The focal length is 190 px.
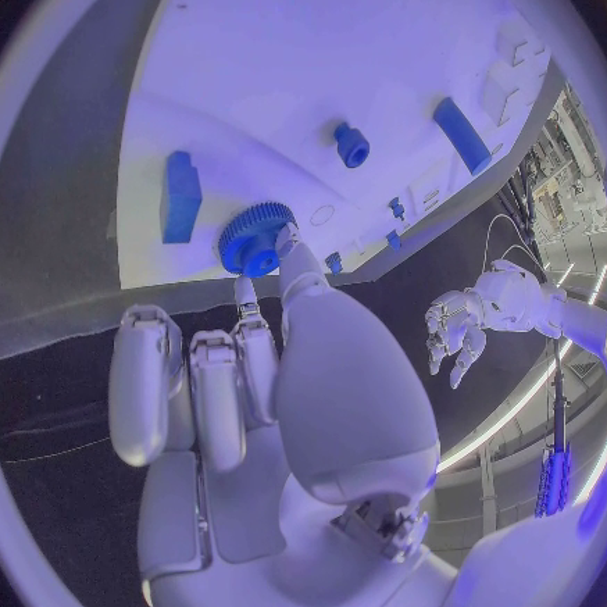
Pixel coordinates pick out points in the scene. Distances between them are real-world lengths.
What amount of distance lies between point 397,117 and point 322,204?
7.8 cm

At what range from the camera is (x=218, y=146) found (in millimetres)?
65

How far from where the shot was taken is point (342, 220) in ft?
0.59

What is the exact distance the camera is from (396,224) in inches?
10.40

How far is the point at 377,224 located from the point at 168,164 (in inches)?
9.26

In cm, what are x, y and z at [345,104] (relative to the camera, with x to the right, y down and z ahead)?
(1.8, -6.7, 6.1)

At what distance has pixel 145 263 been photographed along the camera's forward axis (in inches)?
3.73

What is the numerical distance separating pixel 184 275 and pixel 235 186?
0.260 feet

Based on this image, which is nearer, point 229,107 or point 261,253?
point 229,107

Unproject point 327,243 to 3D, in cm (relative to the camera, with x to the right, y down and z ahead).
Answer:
(2.7, -5.6, 21.2)

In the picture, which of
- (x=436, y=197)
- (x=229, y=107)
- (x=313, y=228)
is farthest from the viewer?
(x=436, y=197)

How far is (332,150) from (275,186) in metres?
0.04

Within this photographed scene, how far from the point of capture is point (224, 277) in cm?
16.8

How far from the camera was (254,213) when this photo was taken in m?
0.11

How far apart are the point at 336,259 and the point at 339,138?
0.18m

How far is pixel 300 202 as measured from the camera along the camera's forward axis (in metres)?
0.13

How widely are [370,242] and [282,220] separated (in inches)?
8.20

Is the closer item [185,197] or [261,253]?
[185,197]

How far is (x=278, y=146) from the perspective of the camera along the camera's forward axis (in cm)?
6.9

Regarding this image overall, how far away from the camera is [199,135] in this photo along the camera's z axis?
56 mm

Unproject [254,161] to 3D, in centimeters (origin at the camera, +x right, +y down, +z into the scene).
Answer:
(-2.4, -5.7, 8.2)

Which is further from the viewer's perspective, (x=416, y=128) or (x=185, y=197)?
(x=416, y=128)

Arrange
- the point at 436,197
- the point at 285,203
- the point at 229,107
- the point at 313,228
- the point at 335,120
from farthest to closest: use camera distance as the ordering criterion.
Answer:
the point at 436,197 > the point at 313,228 > the point at 285,203 > the point at 335,120 > the point at 229,107
